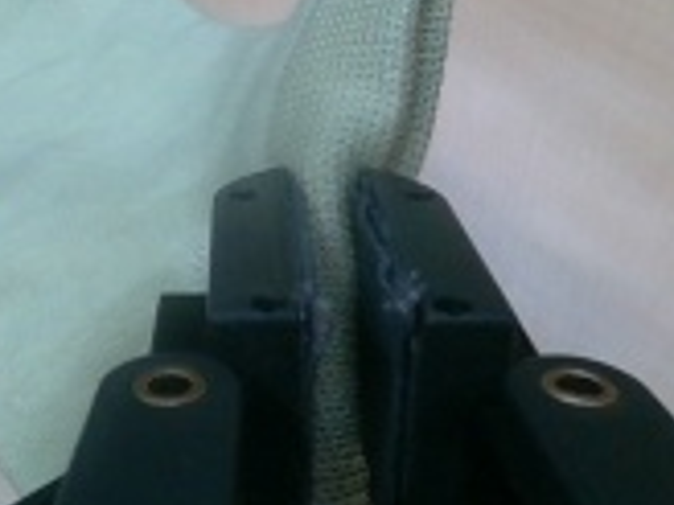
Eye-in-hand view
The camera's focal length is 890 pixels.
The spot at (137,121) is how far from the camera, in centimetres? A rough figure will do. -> Roughly 14 centimetres from the viewpoint.
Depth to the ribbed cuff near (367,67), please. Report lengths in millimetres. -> Depth: 95 millimetres.
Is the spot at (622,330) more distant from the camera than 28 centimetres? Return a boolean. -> false
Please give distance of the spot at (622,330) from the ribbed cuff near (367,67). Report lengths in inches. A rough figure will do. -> 4 inches or so.
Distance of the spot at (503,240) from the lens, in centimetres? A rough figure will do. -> Looks like 19 centimetres.
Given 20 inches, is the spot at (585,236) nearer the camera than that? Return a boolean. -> true
